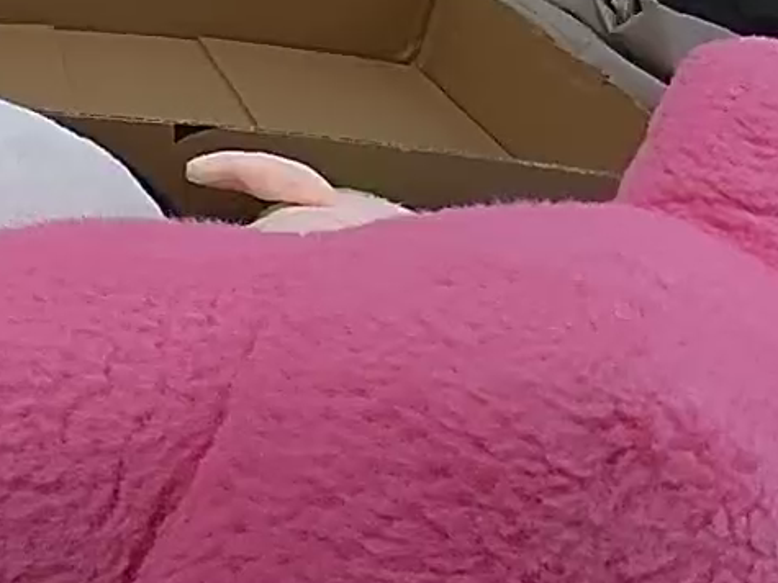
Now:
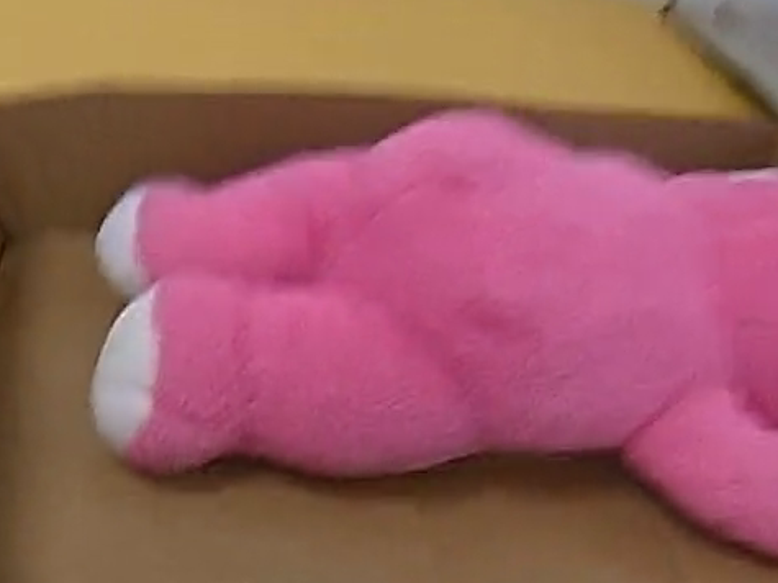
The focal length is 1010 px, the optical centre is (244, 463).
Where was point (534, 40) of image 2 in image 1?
out of view
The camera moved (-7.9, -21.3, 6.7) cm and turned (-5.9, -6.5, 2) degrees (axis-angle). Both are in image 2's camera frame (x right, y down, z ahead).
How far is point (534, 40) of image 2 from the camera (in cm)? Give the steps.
Match in image 1: out of view, so can't triangulate
Estimated depth ≈ 76.3 cm
